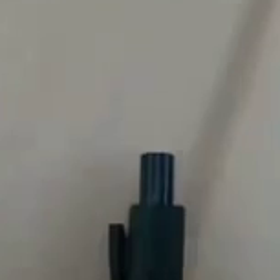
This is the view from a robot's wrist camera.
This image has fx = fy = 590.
Where along the depth axis is the thin black pen near [154, 225], counting from the camera? 9.6 cm
I'd like the distance from the camera to the spot at pixel [108, 247]. 10.0 cm
Is the spot at pixel [44, 258] nearer than 5 cm to the camera or not? Write 1 for yes and 0 for no. 0
depth from camera for the spot at pixel [35, 136] 10.3 cm
Quick one: depth of the spot at pixel [46, 66]? 10.5 cm
At what distance from the camera does the spot at pixel [121, 224] appear? 10.2 cm
Depth of the spot at pixel [238, 233] from the viewer? 10.5 cm
